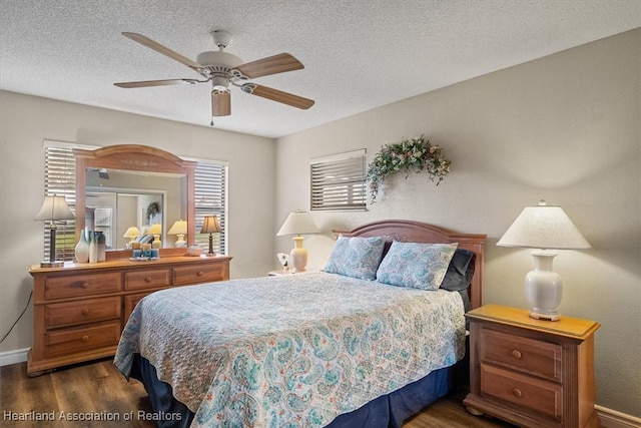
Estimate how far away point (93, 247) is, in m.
3.61
